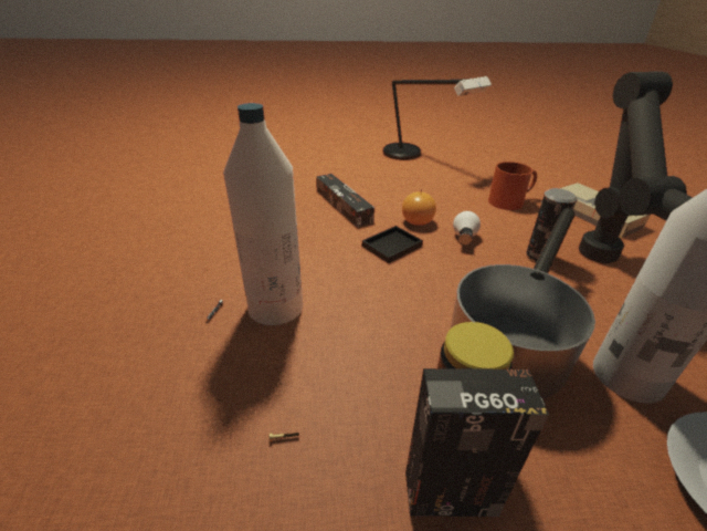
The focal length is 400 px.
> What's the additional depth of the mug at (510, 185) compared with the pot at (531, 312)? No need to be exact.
Estimated 29 cm.
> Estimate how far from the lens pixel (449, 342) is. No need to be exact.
Pixel (449, 342) sits about 41 cm away.
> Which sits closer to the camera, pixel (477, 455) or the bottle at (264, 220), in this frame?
Pixel (477, 455) is in front.
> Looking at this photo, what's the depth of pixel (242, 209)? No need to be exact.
Roughly 51 cm.
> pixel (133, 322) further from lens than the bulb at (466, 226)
no
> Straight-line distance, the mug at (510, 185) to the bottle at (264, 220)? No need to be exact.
Close to 62 cm.
